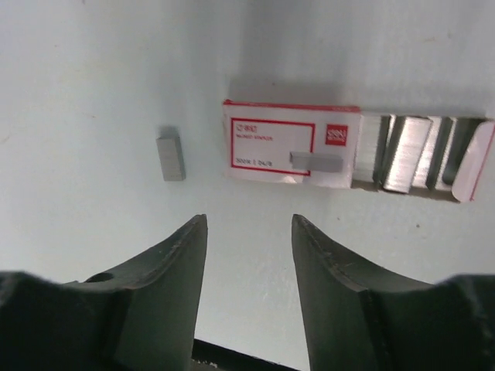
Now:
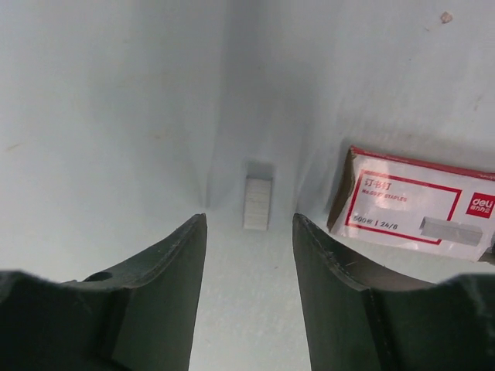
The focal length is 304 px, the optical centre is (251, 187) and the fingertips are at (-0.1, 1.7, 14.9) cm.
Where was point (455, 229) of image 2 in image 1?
[319, 160]
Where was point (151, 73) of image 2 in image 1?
[77, 67]
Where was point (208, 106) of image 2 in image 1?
[120, 86]
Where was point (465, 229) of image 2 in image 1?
[327, 158]
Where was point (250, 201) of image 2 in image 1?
[164, 158]
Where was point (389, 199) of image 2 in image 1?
[259, 140]
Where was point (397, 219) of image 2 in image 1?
[269, 157]
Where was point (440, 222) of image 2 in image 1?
[305, 155]
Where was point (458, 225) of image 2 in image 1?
[320, 155]
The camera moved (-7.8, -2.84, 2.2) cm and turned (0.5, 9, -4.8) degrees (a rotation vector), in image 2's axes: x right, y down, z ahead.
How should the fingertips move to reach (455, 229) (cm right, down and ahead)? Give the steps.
Match in image 1: (319, 160)
Lens distortion: small
Without the rotation = (319, 160) rotated by (-0.5, -9, 4.8) degrees = (272, 167)
Parallax in x = 272 − 455 = -183 px
Pixels from centre = 272 − 251 = 21 px
Depth = (focal length × move right − pixels from centre × move ahead) ÷ parallax = (304 × (-7.8) − 21 × 2.2) ÷ (-183) = (-2371.2 − 46.2) ÷ (-183) = -2417.4 ÷ (-183) = 13.2 cm
Right of the camera ≈ 9.0 cm
Down from the camera ≈ 1.9 cm
Offset = (right, down, depth) − fingertips = (9.0, 1.9, 13.2) − (-0.1, 1.7, 14.9) = (9.1, 0.2, -1.7) cm
If I closed now, would that point be between the fingertips? no
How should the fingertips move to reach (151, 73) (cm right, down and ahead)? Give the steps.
Match in image 1: (77, 67)
Lens distortion: small
Without the rotation = (77, 67) rotated by (-0.5, -9, 4.8) degrees = (20, 39)
Parallax in x = 20 − 151 = -131 px
Pixels from centre = 20 − 251 = -231 px
Depth = (focal length × move right − pixels from centre × move ahead) ÷ parallax = (304 × (-7.8) − (-231) × 2.2) ÷ (-131) = (-2371.2 − (-508.2)) ÷ (-131) = -1863 ÷ (-131) = 14.2 cm
Right of the camera = (x − centre x) × depth ÷ focal length = (151 − 251) × 14.2 ÷ 304 = -4.7 cm
Down from the camera = (y − centre y) × depth ÷ focal length = (73 − 187) × 14.2 ÷ 304 = -5.3 cm
Offset = (right, down, depth) − fingertips = (-4.7, -5.3, 14.2) − (-0.1, 1.7, 14.9) = (-4.6, -7.0, -0.7) cm
If I closed now, would that point be between the fingertips? no
